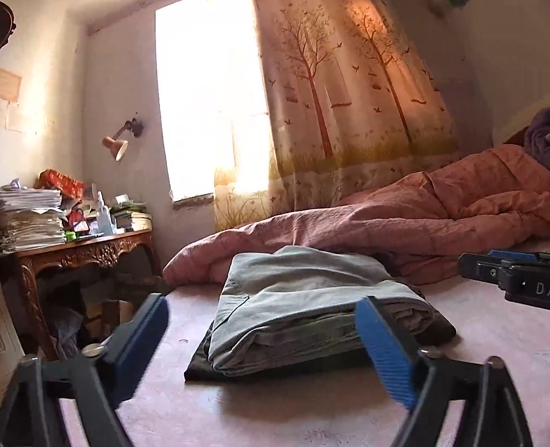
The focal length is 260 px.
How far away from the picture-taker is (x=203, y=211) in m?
1.368

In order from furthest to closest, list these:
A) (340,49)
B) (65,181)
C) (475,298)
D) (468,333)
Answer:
(340,49)
(65,181)
(475,298)
(468,333)

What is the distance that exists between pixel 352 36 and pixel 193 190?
51.18 inches

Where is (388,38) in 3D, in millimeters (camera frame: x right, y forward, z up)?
(774, 1271, 1218)

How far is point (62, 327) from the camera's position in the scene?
0.776m

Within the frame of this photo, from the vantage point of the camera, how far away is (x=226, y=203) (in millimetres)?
1314

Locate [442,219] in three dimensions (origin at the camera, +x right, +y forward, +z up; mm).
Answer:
(405, 532, 10)

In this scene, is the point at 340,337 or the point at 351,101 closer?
the point at 340,337

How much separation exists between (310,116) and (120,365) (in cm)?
146.2

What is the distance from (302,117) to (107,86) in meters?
1.372

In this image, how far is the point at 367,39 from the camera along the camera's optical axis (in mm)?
1223

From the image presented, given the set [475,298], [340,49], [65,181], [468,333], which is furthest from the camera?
[340,49]

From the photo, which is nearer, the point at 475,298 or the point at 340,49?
the point at 475,298

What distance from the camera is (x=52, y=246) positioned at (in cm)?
66.4

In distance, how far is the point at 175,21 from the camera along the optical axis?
51.53 inches

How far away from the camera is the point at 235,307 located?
1.092ft

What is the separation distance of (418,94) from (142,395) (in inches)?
69.09

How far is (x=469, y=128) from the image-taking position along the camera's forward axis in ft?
4.282

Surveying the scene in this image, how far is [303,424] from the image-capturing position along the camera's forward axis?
176 millimetres

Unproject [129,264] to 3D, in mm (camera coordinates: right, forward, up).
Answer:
(-801, 1256, -225)

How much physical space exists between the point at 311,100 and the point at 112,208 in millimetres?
1269

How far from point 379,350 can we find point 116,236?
45.31 inches
